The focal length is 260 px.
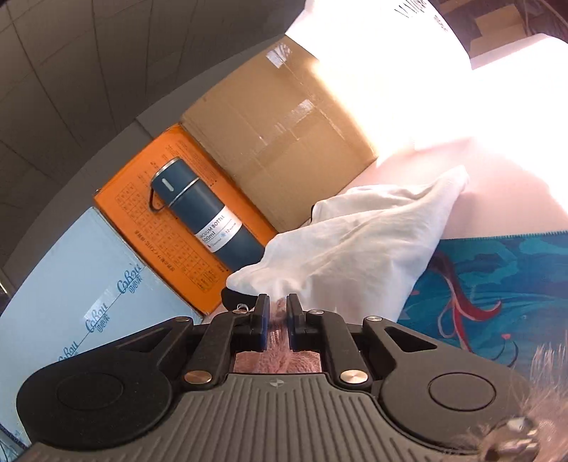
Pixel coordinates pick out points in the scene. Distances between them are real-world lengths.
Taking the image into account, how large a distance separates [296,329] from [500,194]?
0.663ft

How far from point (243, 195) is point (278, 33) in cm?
535.7

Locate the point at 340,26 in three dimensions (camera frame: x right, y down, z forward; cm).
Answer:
(8.5, -27.1, 25.5)

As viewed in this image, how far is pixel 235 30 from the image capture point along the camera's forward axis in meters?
3.101

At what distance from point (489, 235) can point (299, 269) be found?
0.589 feet

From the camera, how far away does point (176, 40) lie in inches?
93.40

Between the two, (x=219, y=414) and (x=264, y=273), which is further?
(x=264, y=273)

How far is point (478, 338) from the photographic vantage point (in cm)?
10.4

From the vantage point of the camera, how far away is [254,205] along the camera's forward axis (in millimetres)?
428

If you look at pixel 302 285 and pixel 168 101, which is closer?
pixel 302 285

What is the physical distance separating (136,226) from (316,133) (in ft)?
1.088

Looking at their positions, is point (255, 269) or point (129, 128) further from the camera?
point (129, 128)

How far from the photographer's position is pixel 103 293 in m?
0.347

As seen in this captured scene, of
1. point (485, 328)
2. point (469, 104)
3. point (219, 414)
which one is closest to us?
point (219, 414)

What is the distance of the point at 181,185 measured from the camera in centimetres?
34.8

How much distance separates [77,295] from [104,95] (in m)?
3.057

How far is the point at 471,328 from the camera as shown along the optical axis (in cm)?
11.2

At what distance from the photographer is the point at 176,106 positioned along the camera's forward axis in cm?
364.7

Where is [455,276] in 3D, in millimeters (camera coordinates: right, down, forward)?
(122, 27, 147)

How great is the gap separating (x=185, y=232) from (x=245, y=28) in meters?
4.286

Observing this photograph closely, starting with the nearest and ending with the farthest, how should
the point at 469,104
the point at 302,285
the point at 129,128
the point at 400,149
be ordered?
the point at 302,285
the point at 469,104
the point at 400,149
the point at 129,128

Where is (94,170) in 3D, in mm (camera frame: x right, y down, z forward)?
(-2699, -991, 3228)

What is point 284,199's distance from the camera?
43.3cm
